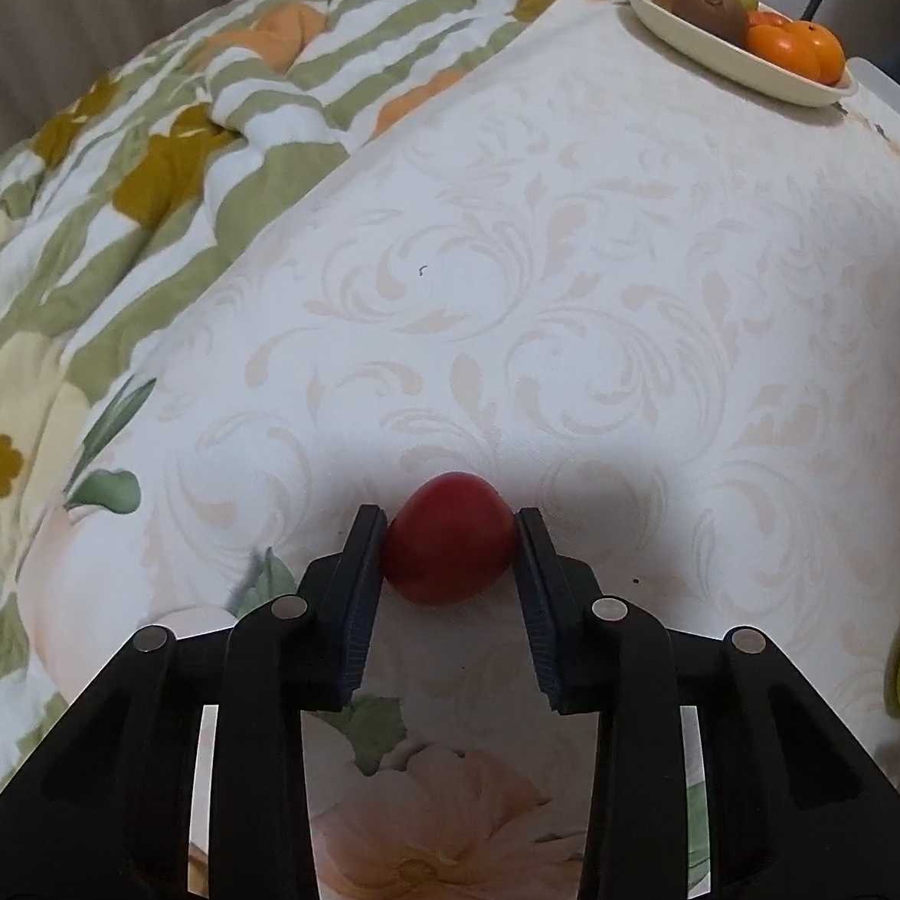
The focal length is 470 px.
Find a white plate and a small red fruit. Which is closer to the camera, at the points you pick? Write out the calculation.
White plate: pixel (736, 63), depth ≈ 19.6 cm
Small red fruit: pixel (451, 541), depth ≈ 10.4 cm
Compare the depths: 10.4 < 19.6
Closer to the camera: small red fruit
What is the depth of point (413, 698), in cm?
11.0
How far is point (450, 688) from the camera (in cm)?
11.1
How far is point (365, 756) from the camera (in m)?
0.10
